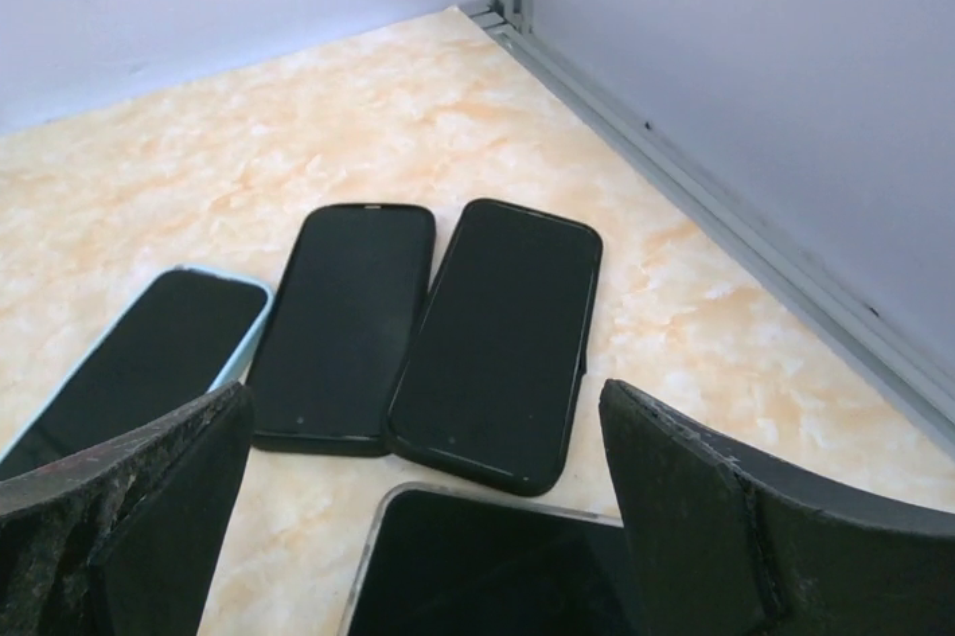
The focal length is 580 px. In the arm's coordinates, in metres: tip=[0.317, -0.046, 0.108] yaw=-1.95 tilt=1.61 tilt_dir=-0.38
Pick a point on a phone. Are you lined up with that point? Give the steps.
Phone: pixel (357, 272)
Going straight down, the gripper lands at: (459, 534)
Offset right in the picture ~ -0.049 m
Offset up in the picture ~ 0.133 m
Picture right, in the arm's axes = (cos(yaw), sin(yaw)) = (cos(-1.95), sin(-1.95)) = (-0.370, -0.929)
Picture up, in the arm's axes = (-sin(yaw), cos(yaw)) = (0.929, -0.370)
Move = offset right * picture right + offset up * picture up = -0.049 * (-0.370, -0.929) + 0.133 * (0.929, -0.370) = (0.142, -0.004) m
Goal = tip + move = (0.317, -0.046) + (0.142, -0.004) = (0.459, -0.050) m
Length of the move = sqrt(0.142**2 + (-0.004)**2) = 0.142 m
Lined up (within 0.02 m)? 0.142 >= 0.02, so no
